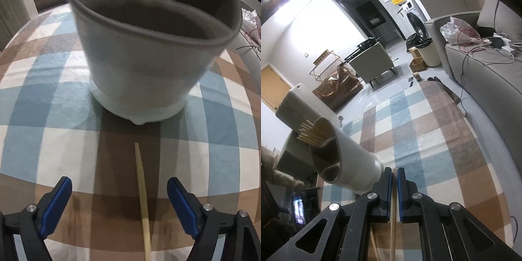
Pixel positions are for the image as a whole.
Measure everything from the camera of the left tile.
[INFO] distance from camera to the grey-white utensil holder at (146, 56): 0.058 metres
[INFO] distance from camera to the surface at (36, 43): 0.184 metres
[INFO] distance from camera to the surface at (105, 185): 0.126 metres
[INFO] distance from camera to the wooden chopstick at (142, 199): 0.125 metres
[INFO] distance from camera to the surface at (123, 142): 0.141 metres
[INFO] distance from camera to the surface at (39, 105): 0.145 metres
